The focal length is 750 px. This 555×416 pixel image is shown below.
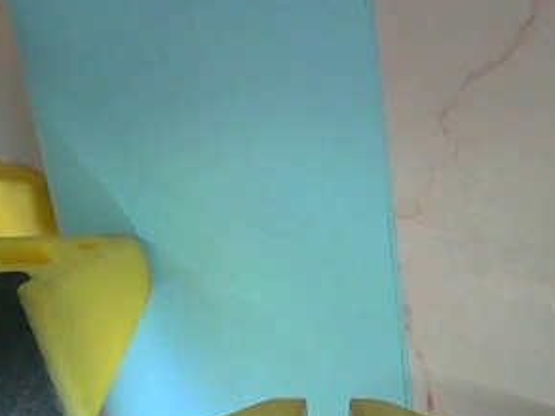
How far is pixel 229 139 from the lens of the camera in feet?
0.470

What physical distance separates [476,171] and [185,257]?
8.2 centimetres

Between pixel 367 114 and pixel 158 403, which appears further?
pixel 158 403

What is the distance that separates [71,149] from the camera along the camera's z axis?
0.630ft

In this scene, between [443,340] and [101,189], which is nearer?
[443,340]

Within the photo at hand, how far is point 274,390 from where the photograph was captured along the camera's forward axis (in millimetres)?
161

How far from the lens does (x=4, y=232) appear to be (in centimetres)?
20.6

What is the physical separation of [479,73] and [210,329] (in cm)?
9.6

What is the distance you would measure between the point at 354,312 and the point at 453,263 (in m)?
0.026

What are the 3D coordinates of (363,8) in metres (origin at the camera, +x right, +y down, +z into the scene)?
(0.013, -0.030, 0.109)

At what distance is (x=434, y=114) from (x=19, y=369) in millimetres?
87

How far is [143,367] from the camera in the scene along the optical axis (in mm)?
204

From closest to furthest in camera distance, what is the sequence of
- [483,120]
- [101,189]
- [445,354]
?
[483,120] < [445,354] < [101,189]

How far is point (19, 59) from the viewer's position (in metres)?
0.197

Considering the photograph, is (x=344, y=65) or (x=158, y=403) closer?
(x=344, y=65)

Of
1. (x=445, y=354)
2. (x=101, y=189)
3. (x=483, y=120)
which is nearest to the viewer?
(x=483, y=120)

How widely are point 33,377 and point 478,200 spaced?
0.087 meters

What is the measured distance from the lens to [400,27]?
0.345ft

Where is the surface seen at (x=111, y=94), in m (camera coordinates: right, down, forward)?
(-0.037, -0.026, 0.169)

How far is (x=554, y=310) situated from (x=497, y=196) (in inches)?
0.69

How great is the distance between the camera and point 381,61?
11.0cm

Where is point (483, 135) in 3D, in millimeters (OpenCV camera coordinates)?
(28, -10, 101)

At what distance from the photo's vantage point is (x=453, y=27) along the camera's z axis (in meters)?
0.099
